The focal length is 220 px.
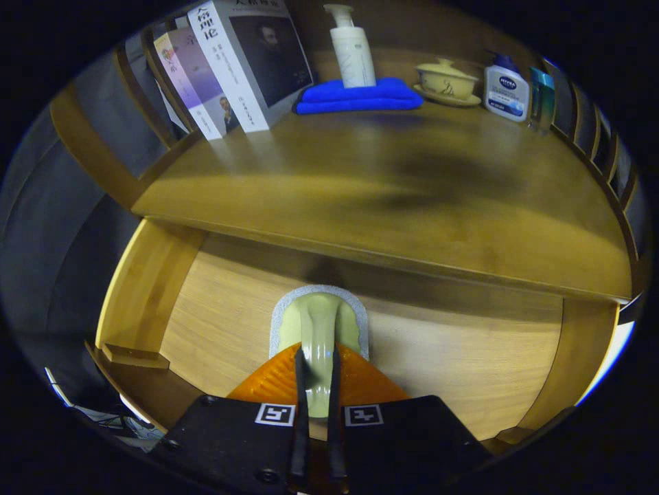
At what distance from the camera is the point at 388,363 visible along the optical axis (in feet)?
0.568

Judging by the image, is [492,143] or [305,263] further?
[305,263]

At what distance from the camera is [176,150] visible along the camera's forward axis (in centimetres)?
21.6

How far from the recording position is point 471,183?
0.371ft

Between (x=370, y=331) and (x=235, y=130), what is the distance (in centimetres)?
29.8

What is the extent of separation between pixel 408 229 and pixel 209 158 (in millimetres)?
211

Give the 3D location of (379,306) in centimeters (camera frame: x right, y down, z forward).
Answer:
(4.8, 6.4, 20.6)

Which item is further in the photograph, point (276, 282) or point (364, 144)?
point (276, 282)

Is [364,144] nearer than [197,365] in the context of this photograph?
Yes

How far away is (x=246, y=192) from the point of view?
0.145 meters

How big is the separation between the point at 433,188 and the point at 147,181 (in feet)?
0.957

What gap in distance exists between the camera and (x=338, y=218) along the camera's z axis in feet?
0.381

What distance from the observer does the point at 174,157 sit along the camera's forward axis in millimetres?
216

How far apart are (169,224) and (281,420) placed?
0.874 feet

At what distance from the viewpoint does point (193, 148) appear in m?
0.226

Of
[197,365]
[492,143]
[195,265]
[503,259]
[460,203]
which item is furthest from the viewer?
[195,265]

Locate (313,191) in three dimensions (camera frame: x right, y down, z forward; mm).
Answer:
(-10, -39, 131)

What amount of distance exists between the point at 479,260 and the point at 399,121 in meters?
0.161

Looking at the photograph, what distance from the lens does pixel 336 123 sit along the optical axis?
0.594 feet

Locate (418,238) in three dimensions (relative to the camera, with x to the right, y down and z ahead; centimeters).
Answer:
(4.2, -0.5, 10.0)

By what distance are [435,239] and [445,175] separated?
0.057 meters

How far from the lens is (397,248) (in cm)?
9.9

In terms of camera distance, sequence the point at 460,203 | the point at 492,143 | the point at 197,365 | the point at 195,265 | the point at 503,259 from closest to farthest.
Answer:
1. the point at 503,259
2. the point at 460,203
3. the point at 492,143
4. the point at 197,365
5. the point at 195,265
